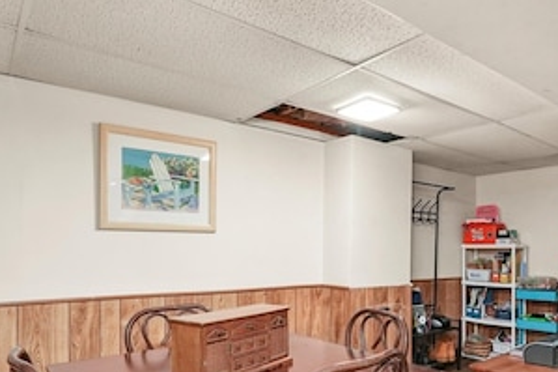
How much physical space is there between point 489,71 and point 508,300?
10.7ft

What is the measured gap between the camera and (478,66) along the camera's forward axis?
7.64ft

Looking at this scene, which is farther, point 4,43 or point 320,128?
point 320,128

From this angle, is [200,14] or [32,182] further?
[32,182]

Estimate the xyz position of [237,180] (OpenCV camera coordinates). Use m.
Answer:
(-0.28, -0.01, 3.62)

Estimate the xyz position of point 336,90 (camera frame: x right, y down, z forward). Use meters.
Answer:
(0.38, -0.55, 2.80)

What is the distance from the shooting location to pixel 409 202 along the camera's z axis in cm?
418

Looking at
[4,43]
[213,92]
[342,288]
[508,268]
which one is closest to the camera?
[4,43]

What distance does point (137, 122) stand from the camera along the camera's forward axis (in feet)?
10.7

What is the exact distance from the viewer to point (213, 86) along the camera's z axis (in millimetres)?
2875

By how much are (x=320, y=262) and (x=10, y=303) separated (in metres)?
2.27

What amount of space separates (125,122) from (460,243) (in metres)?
3.86

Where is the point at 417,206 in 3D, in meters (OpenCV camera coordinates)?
(1.55, 0.25, 4.83)

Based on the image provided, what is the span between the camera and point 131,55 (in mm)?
2499

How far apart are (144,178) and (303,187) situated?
1.33 m

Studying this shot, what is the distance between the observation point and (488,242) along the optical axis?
460cm

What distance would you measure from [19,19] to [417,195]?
3.81 metres

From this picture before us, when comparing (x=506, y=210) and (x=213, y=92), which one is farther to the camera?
(x=506, y=210)

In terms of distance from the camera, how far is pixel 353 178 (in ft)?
12.5

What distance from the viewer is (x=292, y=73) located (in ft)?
8.50

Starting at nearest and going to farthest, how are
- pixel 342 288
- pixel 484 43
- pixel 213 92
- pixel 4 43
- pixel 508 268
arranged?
pixel 484 43, pixel 4 43, pixel 213 92, pixel 342 288, pixel 508 268

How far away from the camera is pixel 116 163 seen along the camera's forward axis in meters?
3.12

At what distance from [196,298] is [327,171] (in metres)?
1.60
